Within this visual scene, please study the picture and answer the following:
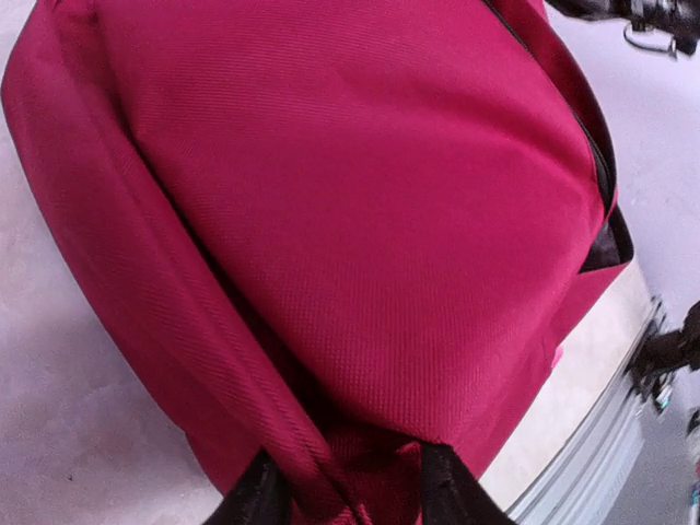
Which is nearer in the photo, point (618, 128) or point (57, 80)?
point (57, 80)

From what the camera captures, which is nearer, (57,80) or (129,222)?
(129,222)

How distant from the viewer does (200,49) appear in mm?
115

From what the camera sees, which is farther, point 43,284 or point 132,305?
point 43,284

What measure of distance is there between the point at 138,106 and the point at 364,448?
126 mm

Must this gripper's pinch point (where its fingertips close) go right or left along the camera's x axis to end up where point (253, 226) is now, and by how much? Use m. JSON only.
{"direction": "left", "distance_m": 0.028}

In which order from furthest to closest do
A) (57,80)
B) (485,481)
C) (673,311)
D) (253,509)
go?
1. (673,311)
2. (485,481)
3. (57,80)
4. (253,509)

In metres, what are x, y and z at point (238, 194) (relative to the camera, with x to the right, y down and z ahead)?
(-0.032, -0.020, 0.107)

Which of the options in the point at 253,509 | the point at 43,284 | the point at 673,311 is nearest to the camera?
the point at 253,509

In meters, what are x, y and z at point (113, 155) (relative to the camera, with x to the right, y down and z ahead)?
(-0.073, -0.033, 0.100)

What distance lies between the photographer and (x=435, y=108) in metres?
0.146

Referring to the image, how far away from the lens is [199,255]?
94mm

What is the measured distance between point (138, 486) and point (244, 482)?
0.122m

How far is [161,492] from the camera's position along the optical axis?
14.6cm

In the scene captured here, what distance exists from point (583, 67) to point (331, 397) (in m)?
0.847

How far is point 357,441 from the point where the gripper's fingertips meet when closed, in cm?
0.9

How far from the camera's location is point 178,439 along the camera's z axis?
0.161m

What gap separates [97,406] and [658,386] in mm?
716

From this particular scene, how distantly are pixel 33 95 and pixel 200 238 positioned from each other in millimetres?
108

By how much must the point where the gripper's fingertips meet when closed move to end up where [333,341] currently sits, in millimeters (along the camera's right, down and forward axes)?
(-6, -31, 1)

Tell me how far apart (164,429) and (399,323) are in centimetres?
13.4

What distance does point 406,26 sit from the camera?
14.7cm

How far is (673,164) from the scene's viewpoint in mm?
539

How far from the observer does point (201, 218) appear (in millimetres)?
103

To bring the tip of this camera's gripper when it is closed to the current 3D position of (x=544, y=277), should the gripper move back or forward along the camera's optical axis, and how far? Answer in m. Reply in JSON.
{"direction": "forward", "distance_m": 0.034}

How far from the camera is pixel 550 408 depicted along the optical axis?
0.999 feet

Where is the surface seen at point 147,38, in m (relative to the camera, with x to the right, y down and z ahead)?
(-0.076, -0.084, 0.114)
